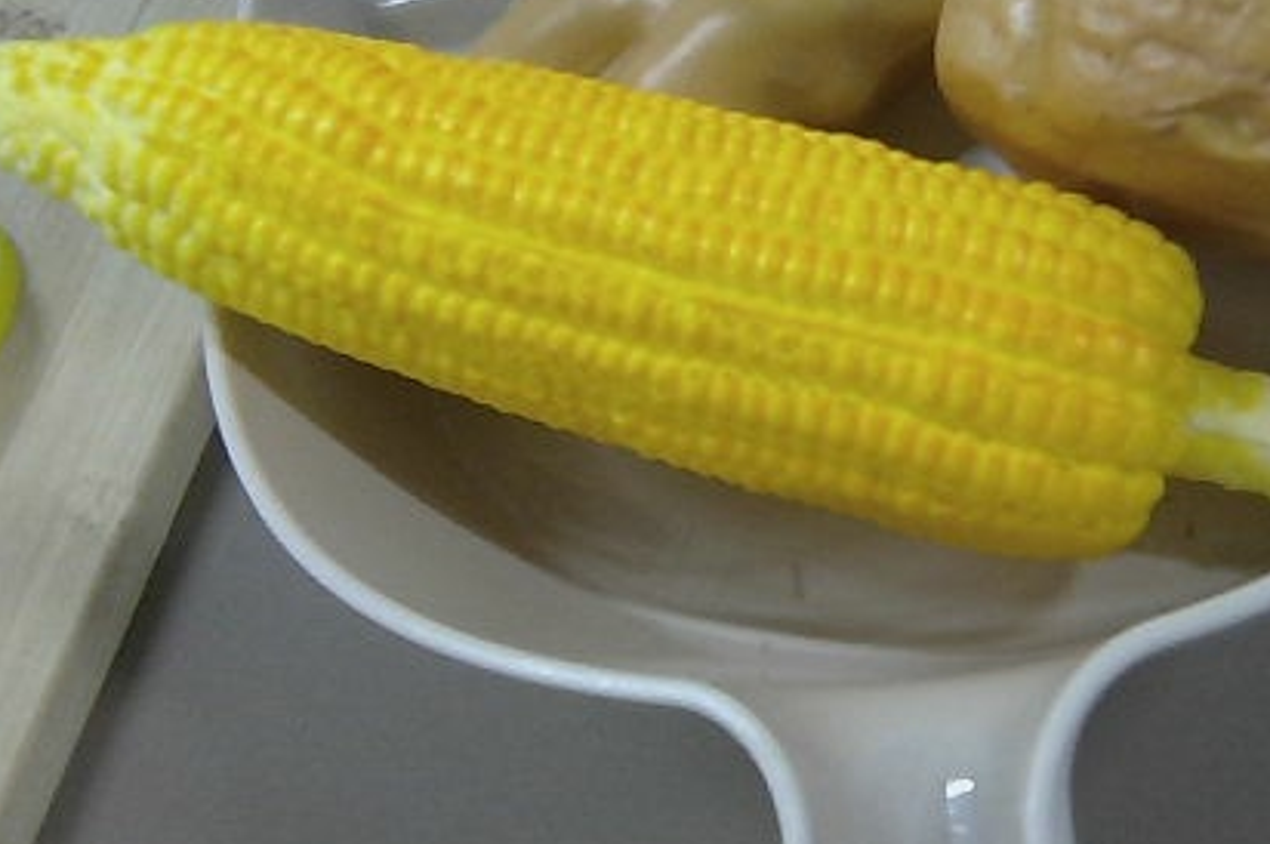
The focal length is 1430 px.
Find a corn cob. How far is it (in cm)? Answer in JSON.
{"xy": [935, 349], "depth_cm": 17.1}
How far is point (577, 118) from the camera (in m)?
0.182
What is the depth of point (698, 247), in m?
0.172
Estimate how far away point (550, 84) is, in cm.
18.8
